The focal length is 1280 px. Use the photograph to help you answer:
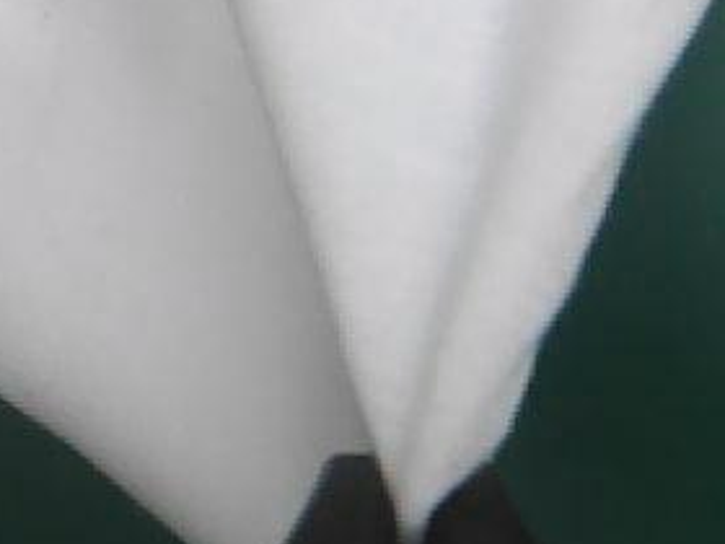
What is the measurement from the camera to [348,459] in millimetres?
118

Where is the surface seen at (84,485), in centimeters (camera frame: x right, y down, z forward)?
(-4.8, 3.7, 22.7)

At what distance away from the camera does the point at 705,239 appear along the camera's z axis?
0.199 metres

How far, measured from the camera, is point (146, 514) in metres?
0.225

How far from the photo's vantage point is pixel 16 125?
212 mm

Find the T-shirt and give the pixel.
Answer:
[348, 14]

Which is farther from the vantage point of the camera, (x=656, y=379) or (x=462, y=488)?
(x=656, y=379)

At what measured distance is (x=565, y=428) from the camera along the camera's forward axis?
207 mm

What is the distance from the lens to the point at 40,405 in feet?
0.709

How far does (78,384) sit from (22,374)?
0.033 feet

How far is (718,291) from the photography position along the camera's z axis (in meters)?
0.199

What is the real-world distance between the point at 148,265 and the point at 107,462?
0.035m

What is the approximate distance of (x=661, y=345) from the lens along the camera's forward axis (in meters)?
0.202

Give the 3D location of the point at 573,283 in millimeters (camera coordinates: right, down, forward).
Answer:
(34, 2, 204)

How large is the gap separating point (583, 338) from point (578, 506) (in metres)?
0.027
